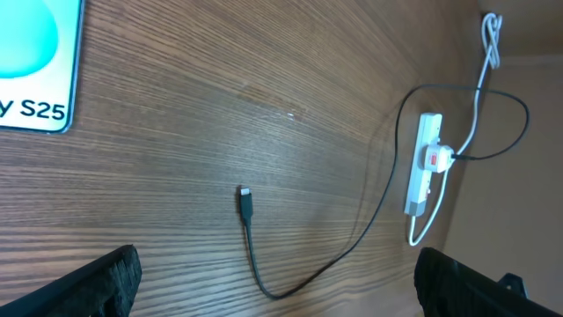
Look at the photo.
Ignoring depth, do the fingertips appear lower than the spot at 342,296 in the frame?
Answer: No.
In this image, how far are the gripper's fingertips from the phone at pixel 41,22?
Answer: About 17.6 cm.
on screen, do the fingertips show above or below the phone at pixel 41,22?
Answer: Below.
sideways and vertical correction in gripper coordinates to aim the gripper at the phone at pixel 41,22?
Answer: Left 12.9 cm, up 7.1 cm.
